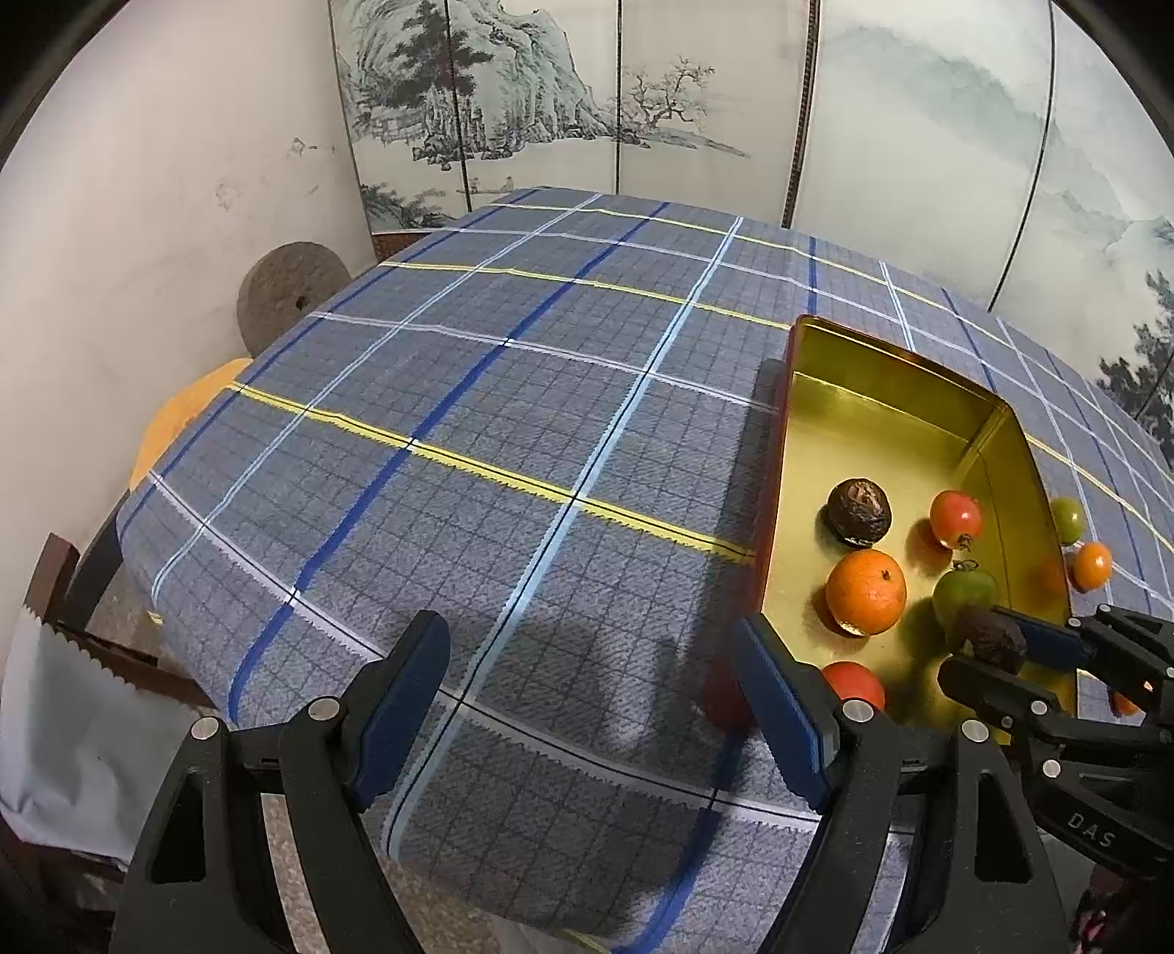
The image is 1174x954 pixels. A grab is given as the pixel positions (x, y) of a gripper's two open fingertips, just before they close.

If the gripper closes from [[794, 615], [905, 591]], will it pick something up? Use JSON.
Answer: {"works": true}

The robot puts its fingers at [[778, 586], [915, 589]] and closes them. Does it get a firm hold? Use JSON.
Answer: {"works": true}

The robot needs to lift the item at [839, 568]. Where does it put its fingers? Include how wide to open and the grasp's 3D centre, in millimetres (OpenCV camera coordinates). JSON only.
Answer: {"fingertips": [[815, 556], [894, 653]], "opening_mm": 60, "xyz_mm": [119, 48, 171]}

